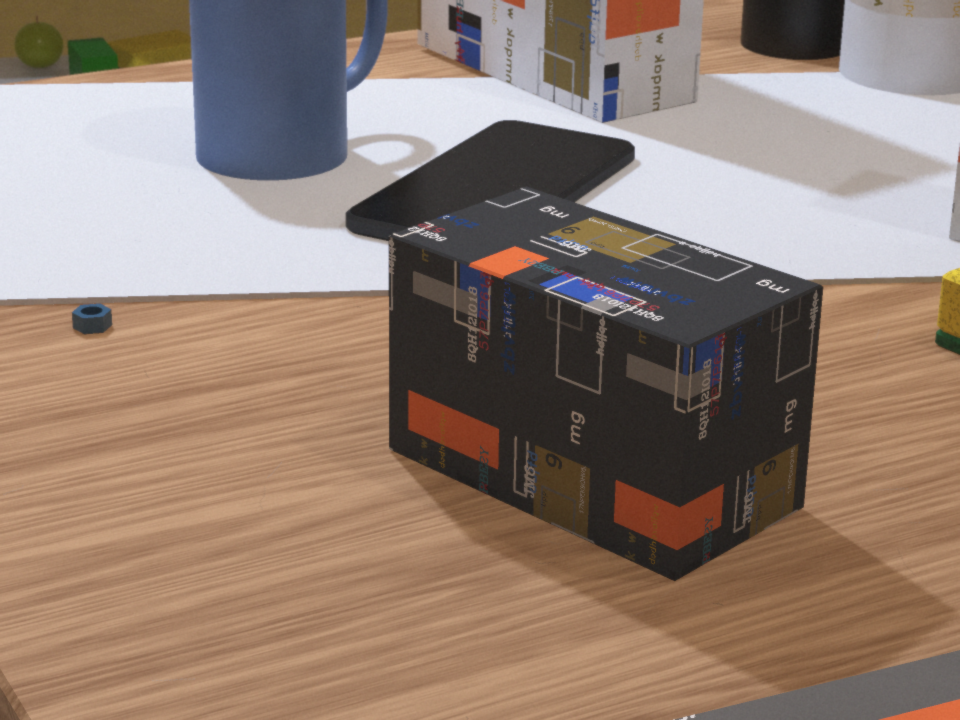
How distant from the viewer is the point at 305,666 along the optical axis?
23.55 inches

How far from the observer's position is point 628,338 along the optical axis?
2.054ft

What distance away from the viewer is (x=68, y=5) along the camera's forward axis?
15.207ft

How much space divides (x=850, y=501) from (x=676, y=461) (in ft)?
0.298

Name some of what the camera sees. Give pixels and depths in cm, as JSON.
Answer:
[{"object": "box", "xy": [603, 375], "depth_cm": 63.8}, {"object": "nut", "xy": [92, 318], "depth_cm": 80.0}]

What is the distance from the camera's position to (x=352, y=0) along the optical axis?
4708mm

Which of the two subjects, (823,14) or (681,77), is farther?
(823,14)

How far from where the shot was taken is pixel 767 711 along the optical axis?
1.840 ft

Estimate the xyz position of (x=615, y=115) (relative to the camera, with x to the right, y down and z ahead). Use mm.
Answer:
(66, -118, 1036)

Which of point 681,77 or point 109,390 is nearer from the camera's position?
point 109,390

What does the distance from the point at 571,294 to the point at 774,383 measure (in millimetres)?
68

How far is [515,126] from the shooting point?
1000mm

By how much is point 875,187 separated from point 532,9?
20.5 cm

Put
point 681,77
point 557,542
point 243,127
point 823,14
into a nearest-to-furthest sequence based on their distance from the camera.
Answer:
point 557,542 < point 243,127 < point 681,77 < point 823,14

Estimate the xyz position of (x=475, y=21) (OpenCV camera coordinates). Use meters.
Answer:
(-0.002, -0.174, 1.099)

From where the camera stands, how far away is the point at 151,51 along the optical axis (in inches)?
116.13

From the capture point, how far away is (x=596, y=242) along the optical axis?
68.3 centimetres

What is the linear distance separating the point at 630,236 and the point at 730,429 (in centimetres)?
8.2
